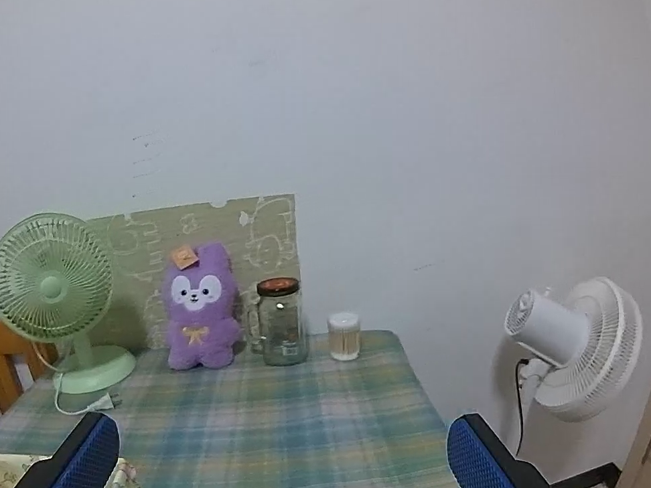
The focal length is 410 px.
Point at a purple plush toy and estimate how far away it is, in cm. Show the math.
Location: (201, 292)
Endpoints: (167, 310), (233, 303)
Size in pixels = √((233 - 167)² + (310 - 303)²) = 66 px
Real size ≈ 12.0 cm
Distance = focal length × real size / size in pixels = 410 × 12.0 / 66 = 74.5 cm
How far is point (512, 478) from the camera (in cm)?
7.6
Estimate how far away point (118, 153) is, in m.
0.71
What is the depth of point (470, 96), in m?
0.68
